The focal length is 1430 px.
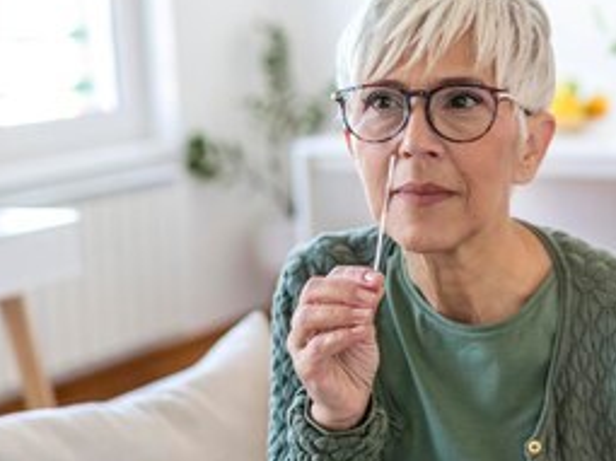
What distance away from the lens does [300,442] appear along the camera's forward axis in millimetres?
1273

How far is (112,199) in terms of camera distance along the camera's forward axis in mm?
3984

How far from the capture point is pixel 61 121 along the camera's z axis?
3.98m

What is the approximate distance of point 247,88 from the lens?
454cm

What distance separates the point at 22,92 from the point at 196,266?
781 millimetres

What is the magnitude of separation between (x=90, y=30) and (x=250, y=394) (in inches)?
96.8

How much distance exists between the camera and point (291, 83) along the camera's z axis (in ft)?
15.3

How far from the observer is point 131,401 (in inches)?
69.7

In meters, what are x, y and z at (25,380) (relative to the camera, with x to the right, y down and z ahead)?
(-0.54, 0.28, 2.75)

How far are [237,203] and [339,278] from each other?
10.8ft

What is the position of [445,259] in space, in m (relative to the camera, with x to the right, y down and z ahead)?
(0.13, 0.03, 1.33)

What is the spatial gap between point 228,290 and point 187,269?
0.25 m

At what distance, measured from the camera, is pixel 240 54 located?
14.8 feet

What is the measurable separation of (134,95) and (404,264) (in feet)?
9.63

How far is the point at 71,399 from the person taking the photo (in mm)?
3889

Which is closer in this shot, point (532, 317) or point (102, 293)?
point (532, 317)

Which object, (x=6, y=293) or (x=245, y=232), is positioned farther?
(x=245, y=232)

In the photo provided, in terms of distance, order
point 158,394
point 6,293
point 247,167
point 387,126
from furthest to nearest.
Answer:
point 247,167 > point 6,293 > point 158,394 > point 387,126

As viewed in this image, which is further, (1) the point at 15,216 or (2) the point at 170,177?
(2) the point at 170,177

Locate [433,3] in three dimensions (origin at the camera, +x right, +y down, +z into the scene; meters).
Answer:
(0.11, -0.20, 1.25)

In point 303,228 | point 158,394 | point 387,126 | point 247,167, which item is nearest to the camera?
point 387,126

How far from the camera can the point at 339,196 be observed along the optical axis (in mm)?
3619

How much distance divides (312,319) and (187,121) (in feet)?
10.3
